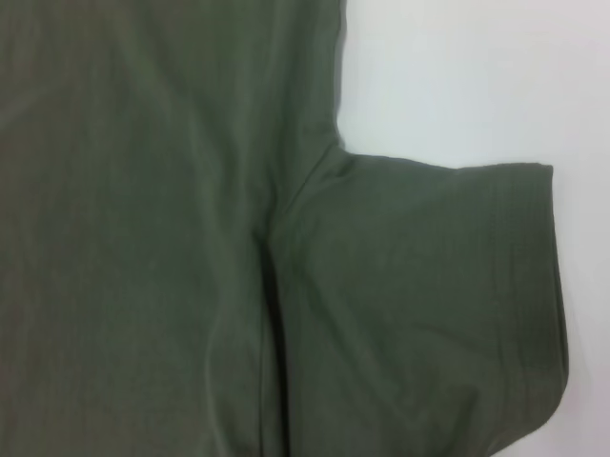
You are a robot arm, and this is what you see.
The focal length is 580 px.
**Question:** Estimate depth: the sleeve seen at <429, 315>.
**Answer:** approximately 23.7 cm

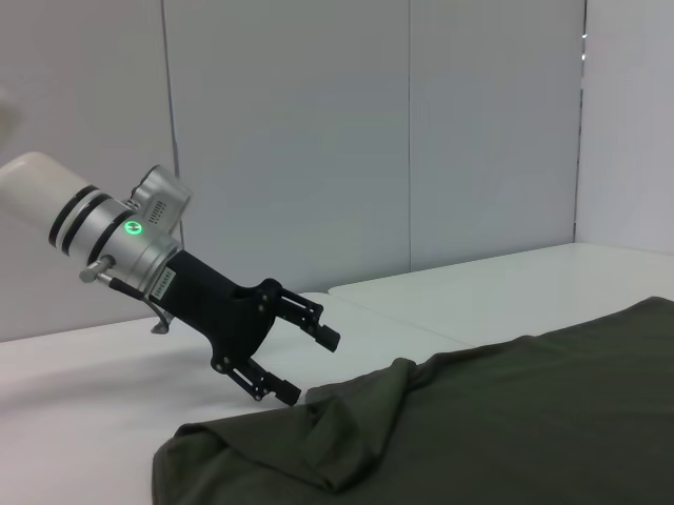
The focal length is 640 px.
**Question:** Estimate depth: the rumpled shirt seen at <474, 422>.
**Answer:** approximately 49.7 cm

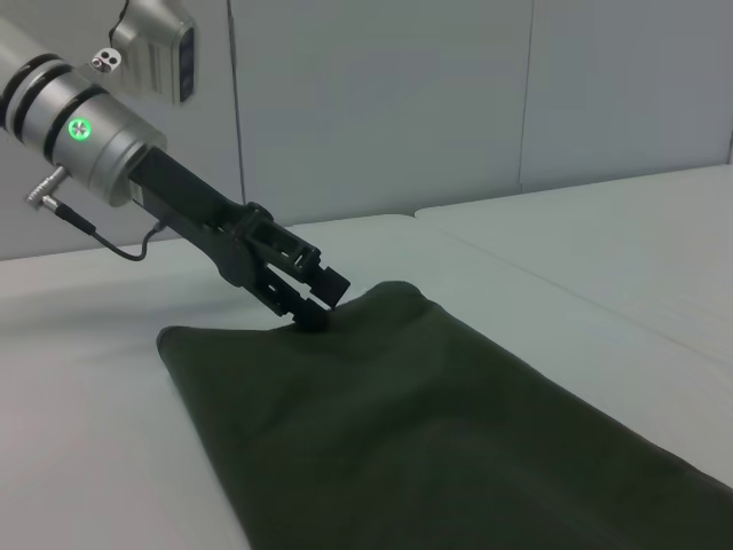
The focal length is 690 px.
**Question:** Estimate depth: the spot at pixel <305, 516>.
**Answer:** approximately 32.8 cm

